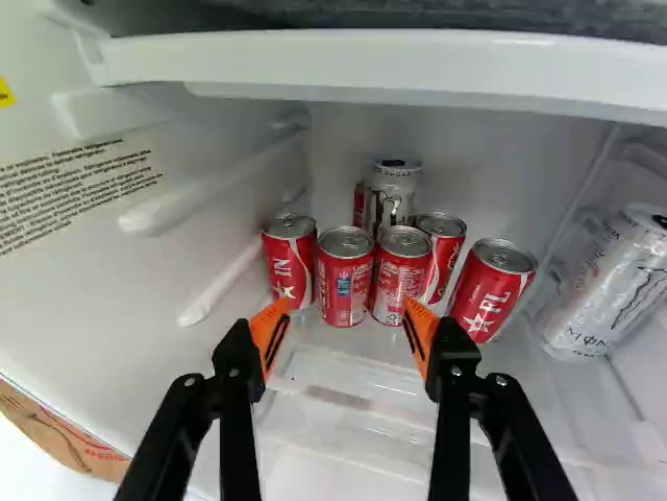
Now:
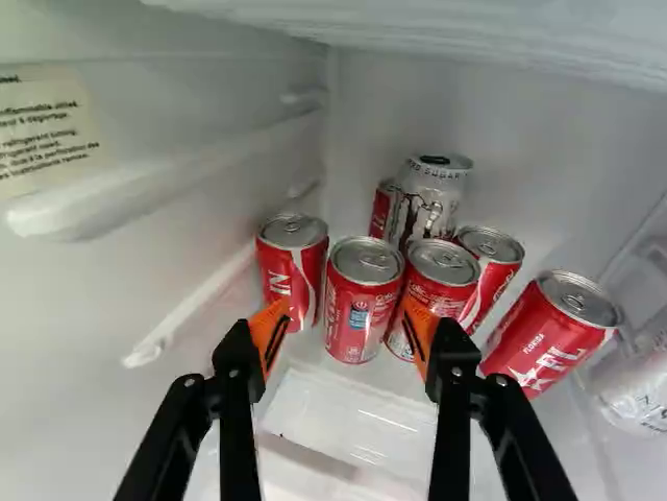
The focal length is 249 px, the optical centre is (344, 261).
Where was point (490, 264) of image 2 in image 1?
[440, 239]
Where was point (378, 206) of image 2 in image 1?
[358, 202]
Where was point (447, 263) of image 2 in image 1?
[407, 242]
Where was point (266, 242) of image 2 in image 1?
[269, 235]
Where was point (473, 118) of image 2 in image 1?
[427, 125]
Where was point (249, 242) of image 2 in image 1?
[256, 236]
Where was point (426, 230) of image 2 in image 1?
[392, 216]
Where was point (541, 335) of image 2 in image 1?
[478, 286]
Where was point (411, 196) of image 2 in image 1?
[377, 192]
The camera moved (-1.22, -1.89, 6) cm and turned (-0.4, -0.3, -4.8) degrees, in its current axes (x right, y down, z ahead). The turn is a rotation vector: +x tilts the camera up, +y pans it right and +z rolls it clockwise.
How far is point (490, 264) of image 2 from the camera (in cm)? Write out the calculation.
Match in image 1: (440, 239)
Lens distortion: small
Without the rotation = (440, 239) rotated by (0.4, 0.3, 4.8) degrees = (443, 245)
Disparity in x = 443 - 490 = -47 px
Pixels from centre = 443 - 344 = 99 px
Depth = (focal length × move right - pixels from centre × move ahead) / disparity = (249 × (-1.22) - 99 × 6) / (-47) = (-303.78 - 594) / (-47) = -897.78 / (-47) = 19.1 cm
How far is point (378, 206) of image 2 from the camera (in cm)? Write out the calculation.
Match in image 1: (358, 202)
Lens distortion: small
Without the rotation = (358, 202) rotated by (0.4, 0.3, 4.8) degrees = (364, 202)
Disparity in x = 364 - 378 = -14 px
Pixels from centre = 364 - 344 = 20 px
Depth = (focal length × move right - pixels from centre × move ahead) / disparity = (249 × (-1.22) - 20 × 6) / (-14) = (-303.78 - 120) / (-14) = -423.78 / (-14) = 30.3 cm
